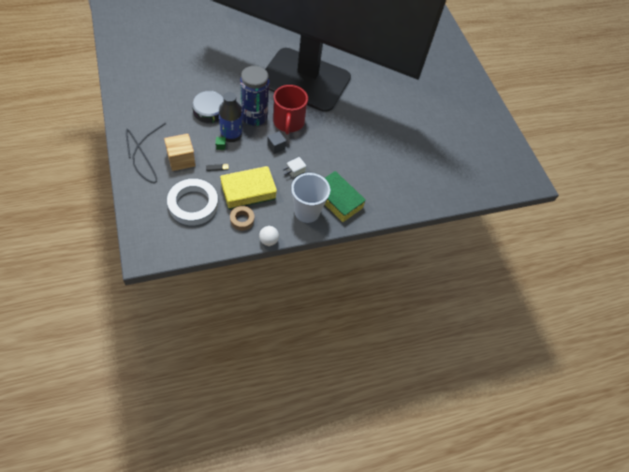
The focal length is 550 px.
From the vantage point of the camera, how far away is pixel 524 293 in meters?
1.97

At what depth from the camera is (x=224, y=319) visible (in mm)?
1810

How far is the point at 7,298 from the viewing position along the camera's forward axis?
1.77m

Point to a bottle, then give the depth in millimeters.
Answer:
(230, 118), 1298 millimeters

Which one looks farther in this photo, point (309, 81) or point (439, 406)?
point (439, 406)

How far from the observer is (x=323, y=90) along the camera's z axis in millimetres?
1482

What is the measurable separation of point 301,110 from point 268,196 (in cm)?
24.4

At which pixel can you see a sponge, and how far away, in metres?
(343, 198), 1.279 metres

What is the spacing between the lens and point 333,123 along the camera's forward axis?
143.9 centimetres

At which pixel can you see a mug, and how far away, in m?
[289, 116], 1.339 m

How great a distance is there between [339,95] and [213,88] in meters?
0.33

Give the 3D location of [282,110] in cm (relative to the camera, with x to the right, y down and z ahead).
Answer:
(-7.9, -30.6, 134.8)

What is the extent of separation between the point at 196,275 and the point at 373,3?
1.07 m

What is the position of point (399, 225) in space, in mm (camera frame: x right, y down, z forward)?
(199, -25, 1295)

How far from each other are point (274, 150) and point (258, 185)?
0.432 ft

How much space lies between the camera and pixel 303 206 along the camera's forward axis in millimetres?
1202

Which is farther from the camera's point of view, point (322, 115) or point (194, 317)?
point (194, 317)

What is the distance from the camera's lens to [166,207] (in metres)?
1.26

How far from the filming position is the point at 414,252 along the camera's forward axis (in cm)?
201.4
